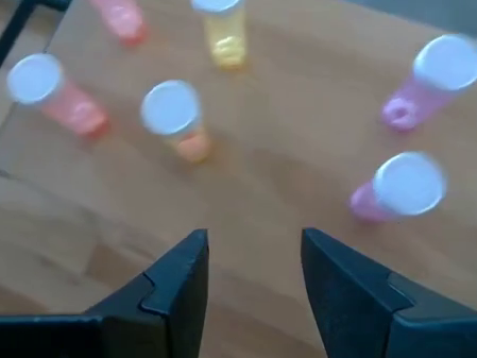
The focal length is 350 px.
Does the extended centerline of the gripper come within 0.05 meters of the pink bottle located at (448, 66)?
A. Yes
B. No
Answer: B.
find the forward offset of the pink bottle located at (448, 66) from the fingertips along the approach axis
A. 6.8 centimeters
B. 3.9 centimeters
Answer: A.
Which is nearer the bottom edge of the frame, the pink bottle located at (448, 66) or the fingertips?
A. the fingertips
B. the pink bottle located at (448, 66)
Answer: A.
